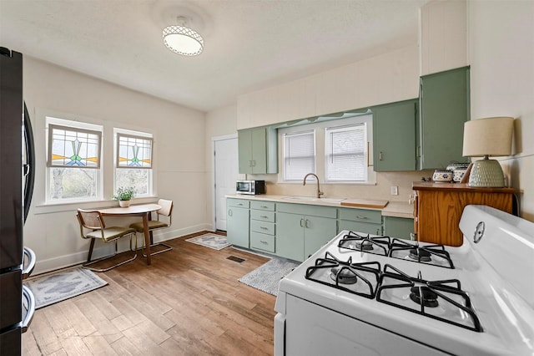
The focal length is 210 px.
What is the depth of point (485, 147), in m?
1.13
